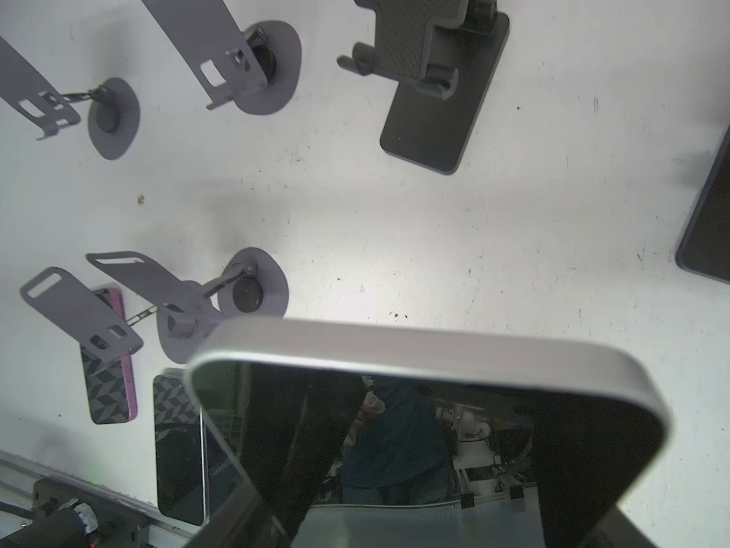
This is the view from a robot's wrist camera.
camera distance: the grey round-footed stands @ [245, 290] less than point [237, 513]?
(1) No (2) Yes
(1) No
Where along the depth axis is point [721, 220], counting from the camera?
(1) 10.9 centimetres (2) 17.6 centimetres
(2) 17.6 centimetres
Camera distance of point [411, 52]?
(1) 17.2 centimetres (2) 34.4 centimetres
(1) 17.2 centimetres
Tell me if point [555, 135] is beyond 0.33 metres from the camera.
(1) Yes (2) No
(2) No
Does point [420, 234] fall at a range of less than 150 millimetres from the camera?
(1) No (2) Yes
(1) No
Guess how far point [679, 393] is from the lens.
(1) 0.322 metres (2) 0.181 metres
(2) 0.181 metres
